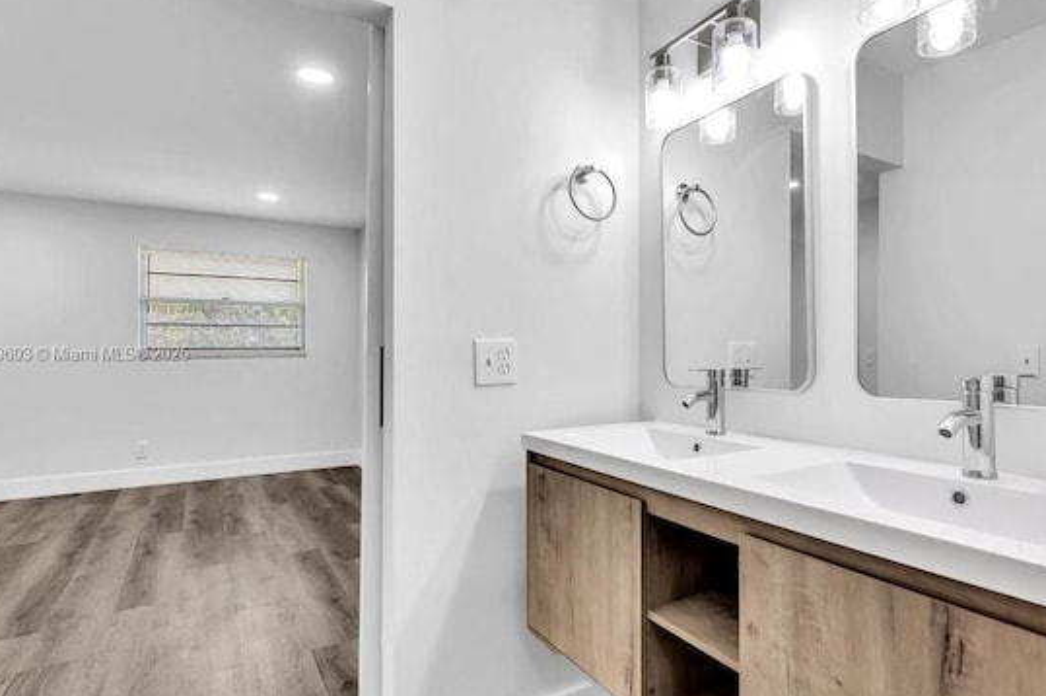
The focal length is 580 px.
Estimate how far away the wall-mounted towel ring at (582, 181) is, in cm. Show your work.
Endpoints: (592, 164), (592, 222)
Physical size ≈ 18.1 cm
Apparent size = 222 - 164 = 58 px
Distance = focal length · physical size / apparent size = 580 · 18.1 / 58 = 181.0 cm
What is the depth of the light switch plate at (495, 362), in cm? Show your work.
Endpoints: (493, 337), (493, 386)
Physical size ≈ 14.0 cm
Apparent size = 386 - 337 = 49 px
Distance = focal length · physical size / apparent size = 580 · 14.0 / 49 = 165.7 cm
